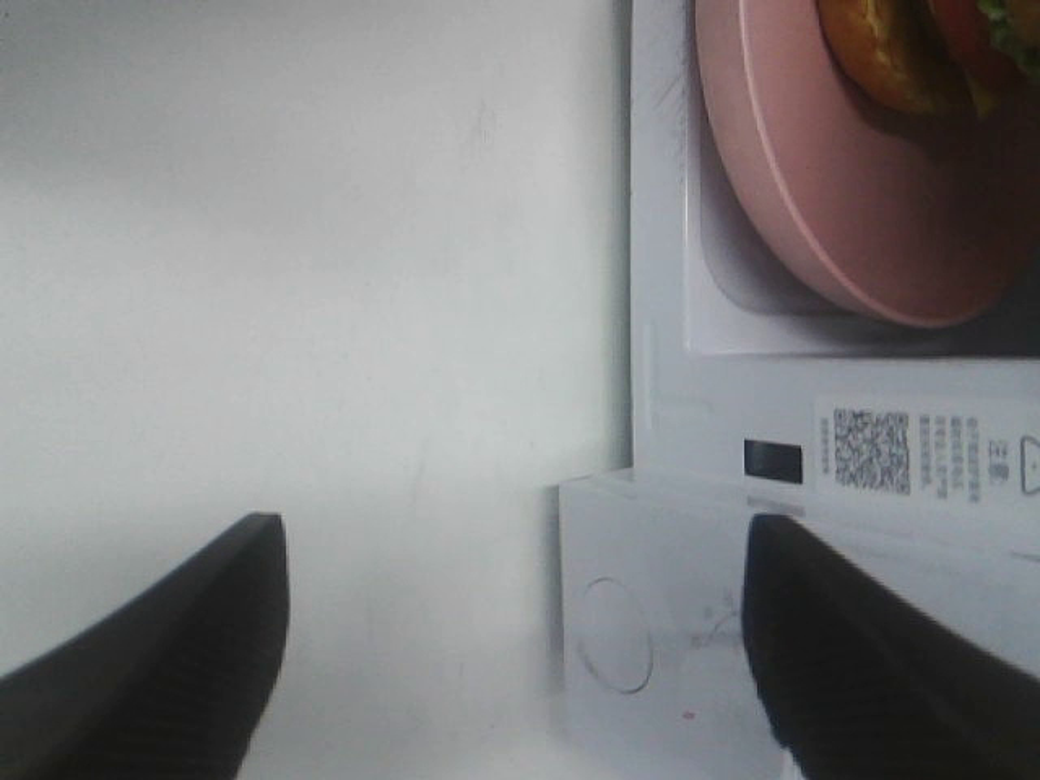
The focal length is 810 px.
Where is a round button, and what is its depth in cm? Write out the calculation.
Location: (615, 645)
Edges: (615, 580), (615, 691)
Size in the image = 691 - 580 = 111 px
Real size: about 3.6 cm
Depth = focal length * real size / size in the image = 810 * 3.6 / 111 = 26.3 cm
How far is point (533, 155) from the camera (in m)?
0.299
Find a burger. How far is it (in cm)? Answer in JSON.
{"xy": [922, 56], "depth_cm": 29.3}
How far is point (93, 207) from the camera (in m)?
0.220
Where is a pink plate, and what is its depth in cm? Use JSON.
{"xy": [901, 215], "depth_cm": 30.7}
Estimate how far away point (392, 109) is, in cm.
26.7
